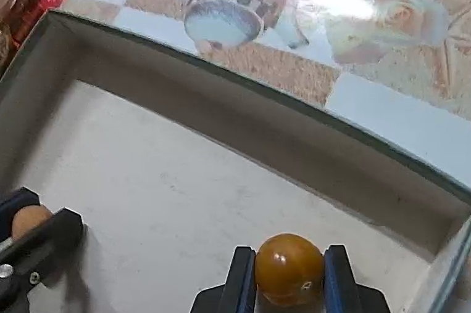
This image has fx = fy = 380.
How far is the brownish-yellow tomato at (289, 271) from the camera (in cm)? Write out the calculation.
Actual size ≈ 2.4 cm
Edge pixels: (289, 233), (289, 307)
Size in the image = 307 - 233 = 74 px
Depth = focal length · actual size / size in the image = 380 · 2.4 / 74 = 12.3 cm
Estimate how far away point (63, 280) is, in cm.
14.8
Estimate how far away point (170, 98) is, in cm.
16.1
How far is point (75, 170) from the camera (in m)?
0.163
